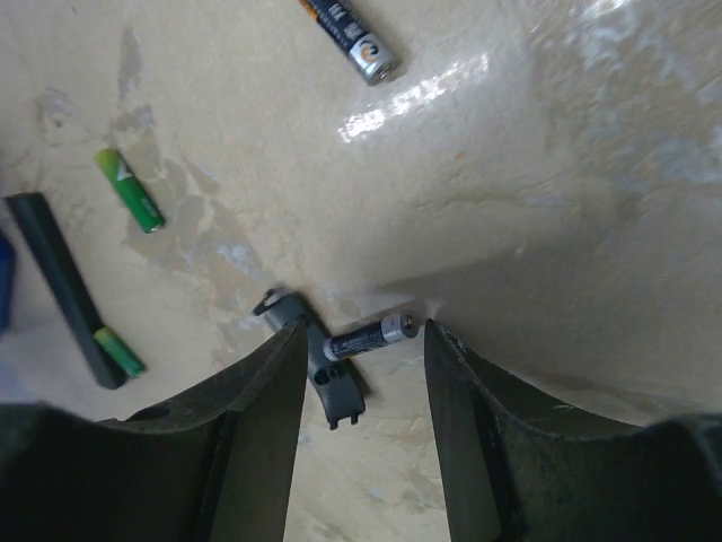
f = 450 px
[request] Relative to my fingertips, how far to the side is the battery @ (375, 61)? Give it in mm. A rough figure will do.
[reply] right: 3 mm
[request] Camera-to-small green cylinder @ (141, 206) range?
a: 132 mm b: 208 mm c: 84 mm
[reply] b: 208 mm
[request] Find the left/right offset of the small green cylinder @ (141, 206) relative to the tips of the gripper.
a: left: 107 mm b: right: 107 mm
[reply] a: left: 107 mm
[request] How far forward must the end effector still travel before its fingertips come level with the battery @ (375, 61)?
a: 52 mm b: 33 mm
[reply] b: 33 mm
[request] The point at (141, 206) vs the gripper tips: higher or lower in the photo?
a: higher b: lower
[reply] a: higher
